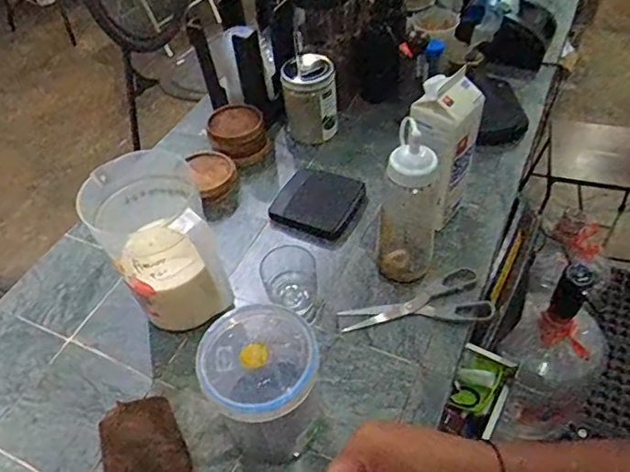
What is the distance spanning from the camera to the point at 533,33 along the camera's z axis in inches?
42.59

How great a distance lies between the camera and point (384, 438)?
1.177ft

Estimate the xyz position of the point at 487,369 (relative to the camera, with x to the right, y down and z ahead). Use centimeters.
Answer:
(28.7, 22.2, 89.4)

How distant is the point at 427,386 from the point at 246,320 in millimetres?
257

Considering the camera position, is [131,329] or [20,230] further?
[20,230]

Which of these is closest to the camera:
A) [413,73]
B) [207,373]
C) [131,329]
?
[207,373]

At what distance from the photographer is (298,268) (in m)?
0.761

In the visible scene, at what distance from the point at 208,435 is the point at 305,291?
0.736 feet

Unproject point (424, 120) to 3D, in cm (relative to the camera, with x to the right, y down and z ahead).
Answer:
(14.2, -15.0, 70.1)

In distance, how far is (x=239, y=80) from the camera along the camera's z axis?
962 mm

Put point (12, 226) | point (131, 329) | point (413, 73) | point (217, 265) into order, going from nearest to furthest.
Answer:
point (217, 265)
point (131, 329)
point (413, 73)
point (12, 226)

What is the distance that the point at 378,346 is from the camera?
70.1cm

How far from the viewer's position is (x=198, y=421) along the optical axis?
644 mm

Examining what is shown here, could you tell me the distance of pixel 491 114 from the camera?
945 mm

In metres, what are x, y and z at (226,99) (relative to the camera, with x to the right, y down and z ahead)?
(-0.168, -0.259, 1.023)

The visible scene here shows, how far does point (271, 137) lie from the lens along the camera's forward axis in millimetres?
983

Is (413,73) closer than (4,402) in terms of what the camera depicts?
No

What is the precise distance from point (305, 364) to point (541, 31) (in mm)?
903

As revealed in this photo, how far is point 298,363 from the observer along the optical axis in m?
0.517

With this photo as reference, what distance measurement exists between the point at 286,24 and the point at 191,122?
0.260 meters

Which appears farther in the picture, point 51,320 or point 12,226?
point 12,226

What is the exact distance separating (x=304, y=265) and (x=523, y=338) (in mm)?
767

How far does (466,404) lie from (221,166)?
55.3cm
